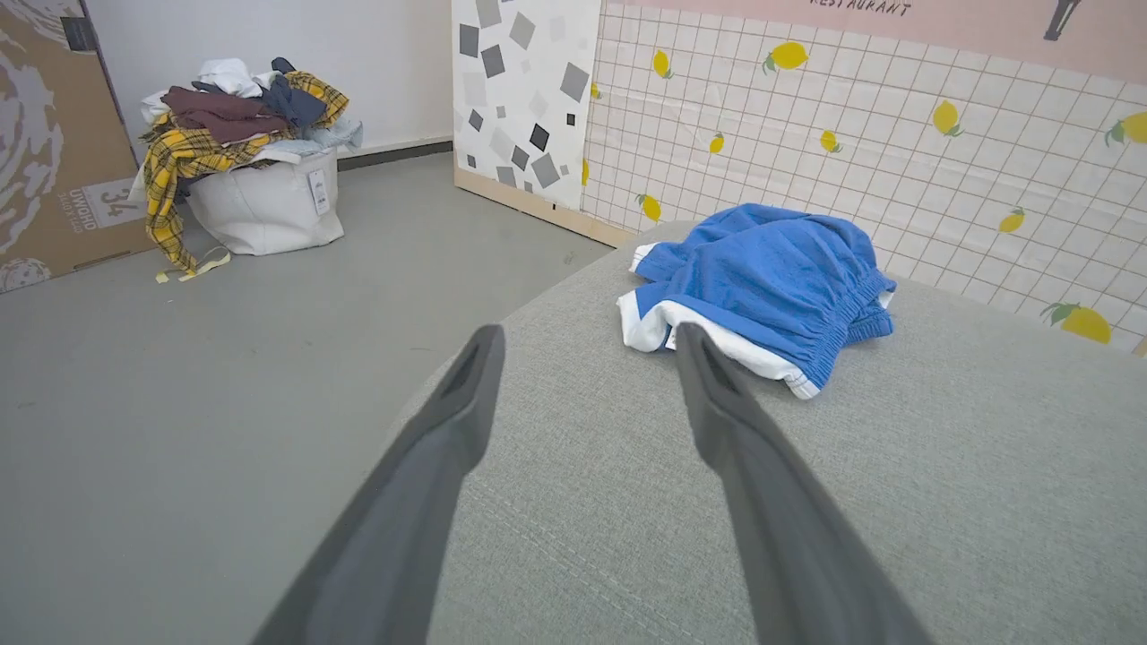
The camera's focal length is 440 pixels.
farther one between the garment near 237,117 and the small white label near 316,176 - The small white label.
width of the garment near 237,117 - 10.3 centimetres.
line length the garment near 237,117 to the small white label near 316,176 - 19.9 centimetres.
